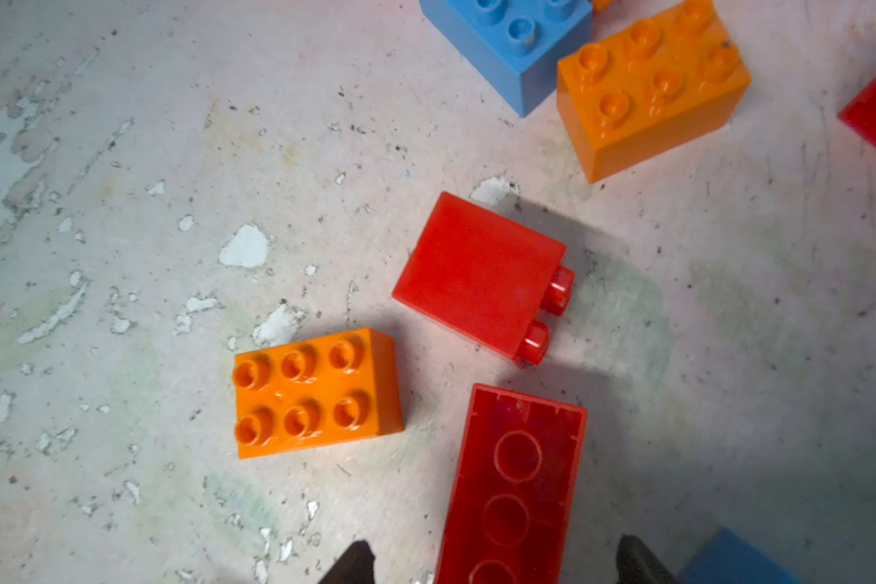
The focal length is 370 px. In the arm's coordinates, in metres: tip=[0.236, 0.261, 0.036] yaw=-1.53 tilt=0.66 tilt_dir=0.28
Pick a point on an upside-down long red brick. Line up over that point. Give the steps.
Upside-down long red brick: pixel (507, 503)
Going straight down, the gripper lands at: (491, 547)
Gap right in the picture ≈ 0.004 m
Gap up in the picture ≈ 0.010 m
Picture right, in the arm's axes = (cos(yaw), sin(yaw)) = (cos(-1.53), sin(-1.53)) = (0.041, -0.999)
Picture up, in the arm's axes = (-sin(yaw), cos(yaw)) = (0.999, 0.041)
Move = gap right * picture right + gap up * picture up = 0.004 * (0.041, -0.999) + 0.010 * (0.999, 0.041) = (0.010, -0.004) m
Goal = tip + move = (0.236, 0.261) + (0.010, -0.004) = (0.246, 0.257) m
Length of the move = sqrt(0.010^2 + (-0.004)^2) = 0.011 m
Lined up already (within 0.02 m)? 0.011 < 0.02, so yes
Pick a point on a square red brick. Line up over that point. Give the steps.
Square red brick: pixel (478, 280)
Going straight down, the gripper lands at: (491, 547)
Gap right in the picture ≈ -0.001 m
Gap up in the picture ≈ 0.065 m
Picture right, in the arm's axes = (cos(yaw), sin(yaw)) = (cos(-1.53), sin(-1.53)) = (0.041, -0.999)
Picture up, in the arm's axes = (-sin(yaw), cos(yaw)) = (0.999, 0.041)
Move = gap right * picture right + gap up * picture up = -0.001 * (0.041, -0.999) + 0.065 * (0.999, 0.041) = (0.065, 0.004) m
Goal = tip + move = (0.236, 0.261) + (0.065, 0.004) = (0.301, 0.265) m
Length of the move = sqrt(0.065^2 + 0.004^2) = 0.065 m
Lined up already (within 0.02 m)? 0.065 >= 0.02, so no
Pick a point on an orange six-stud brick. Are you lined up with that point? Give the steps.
Orange six-stud brick: pixel (316, 390)
Going straight down, the gripper lands at: (491, 547)
Gap right in the picture ≈ -0.055 m
Gap up in the picture ≈ 0.038 m
Picture right, in the arm's axes = (cos(yaw), sin(yaw)) = (cos(-1.53), sin(-1.53)) = (0.041, -0.999)
Picture up, in the arm's axes = (-sin(yaw), cos(yaw)) = (0.999, 0.041)
Move = gap right * picture right + gap up * picture up = -0.055 * (0.041, -0.999) + 0.038 * (0.999, 0.041) = (0.036, 0.057) m
Goal = tip + move = (0.236, 0.261) + (0.036, 0.057) = (0.272, 0.318) m
Length of the move = sqrt(0.036^2 + 0.057^2) = 0.067 m
Lined up (within 0.02 m)? 0.067 >= 0.02, so no
